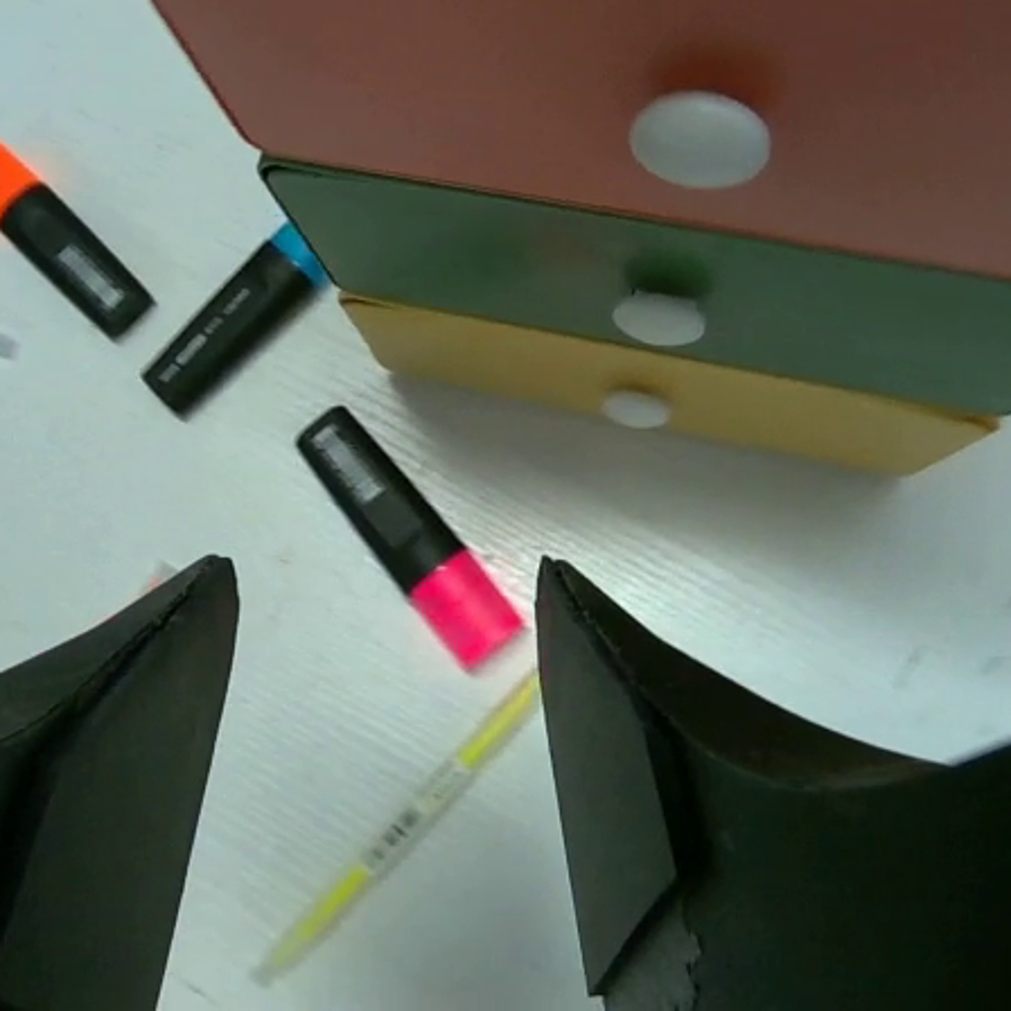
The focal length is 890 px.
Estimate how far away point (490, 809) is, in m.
0.298
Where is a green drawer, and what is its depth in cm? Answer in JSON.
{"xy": [971, 344], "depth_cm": 19.0}
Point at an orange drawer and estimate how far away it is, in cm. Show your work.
Position in the image: (639, 389)
Edges: (364, 336), (958, 449)
Apparent size = √((958 - 364)² + (449 - 336)²) = 605 px
Real size ≈ 18.3 cm
Distance from the camera = focal length × real size / apparent size = 890 × 18.3 / 605 = 26.9 cm
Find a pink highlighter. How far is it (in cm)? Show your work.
Position in the image: (418, 549)
Edges: (316, 422), (497, 648)
Apparent size = √((497 - 316)² + (648 - 422)²) = 290 px
Real size ≈ 10.4 cm
Distance from the camera = focal length × real size / apparent size = 890 × 10.4 / 290 = 31.9 cm
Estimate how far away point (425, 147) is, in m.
0.169
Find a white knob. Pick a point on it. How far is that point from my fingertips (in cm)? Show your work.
Where the fingertips would meet: pixel (385, 581), depth ≈ 14.9 cm
White knob: pixel (700, 141), depth ≈ 13.5 cm
Ahead = object depth - fingertip depth = 13.5 - 14.9 = -1.4 cm
Right of the fingertips ≈ 4.9 cm
Down from the fingertips ≈ -6.9 cm
Distance = √(ahead² + right² + down²) = √((-1.4)² + 4.9² + (-6.9)²) = 8.6 cm
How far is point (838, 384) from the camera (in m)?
0.232
